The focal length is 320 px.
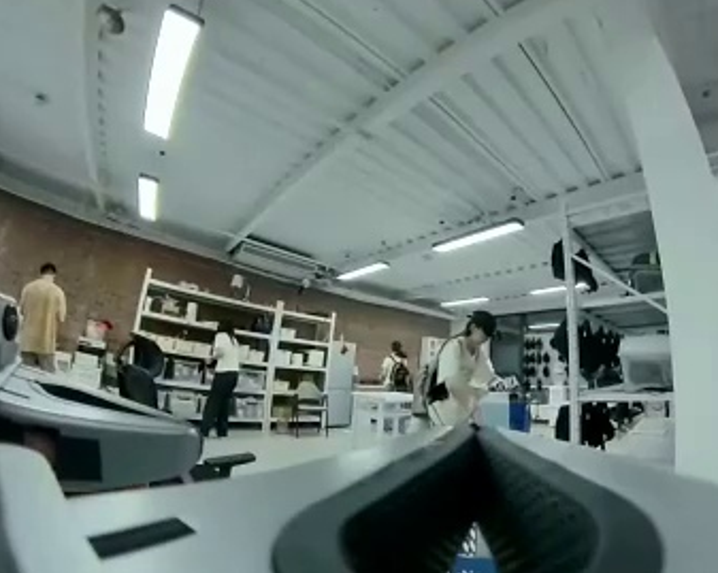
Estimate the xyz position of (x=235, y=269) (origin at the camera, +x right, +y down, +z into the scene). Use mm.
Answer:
(-2155, -279, 5824)

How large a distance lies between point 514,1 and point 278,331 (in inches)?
203.39

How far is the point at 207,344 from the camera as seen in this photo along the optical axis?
5.037 meters

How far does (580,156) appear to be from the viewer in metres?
2.129

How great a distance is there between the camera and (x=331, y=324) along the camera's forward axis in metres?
5.910

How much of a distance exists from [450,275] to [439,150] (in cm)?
339.3

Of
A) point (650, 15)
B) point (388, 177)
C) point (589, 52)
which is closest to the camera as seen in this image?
point (650, 15)

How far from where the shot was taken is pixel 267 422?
4.952 meters

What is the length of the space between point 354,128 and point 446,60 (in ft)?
2.911

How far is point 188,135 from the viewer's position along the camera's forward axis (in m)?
2.933

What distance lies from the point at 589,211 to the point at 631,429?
6.232ft

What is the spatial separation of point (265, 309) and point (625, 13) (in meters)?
5.510

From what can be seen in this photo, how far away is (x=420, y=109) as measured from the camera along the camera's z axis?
215.3 cm

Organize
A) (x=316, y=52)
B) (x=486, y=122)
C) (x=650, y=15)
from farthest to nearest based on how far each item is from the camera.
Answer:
(x=486, y=122)
(x=316, y=52)
(x=650, y=15)

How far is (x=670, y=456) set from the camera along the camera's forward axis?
1.068 m

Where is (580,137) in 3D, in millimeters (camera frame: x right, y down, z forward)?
(1644, -1195, 1931)

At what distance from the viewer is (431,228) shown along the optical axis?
4.077m

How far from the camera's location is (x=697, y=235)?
660 millimetres

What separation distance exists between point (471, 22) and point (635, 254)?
1.737 meters

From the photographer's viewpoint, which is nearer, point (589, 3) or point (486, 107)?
point (589, 3)

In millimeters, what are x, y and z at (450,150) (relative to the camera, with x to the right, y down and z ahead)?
(721, -1166, 2516)

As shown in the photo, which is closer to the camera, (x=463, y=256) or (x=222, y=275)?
(x=463, y=256)

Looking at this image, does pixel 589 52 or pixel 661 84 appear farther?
pixel 589 52
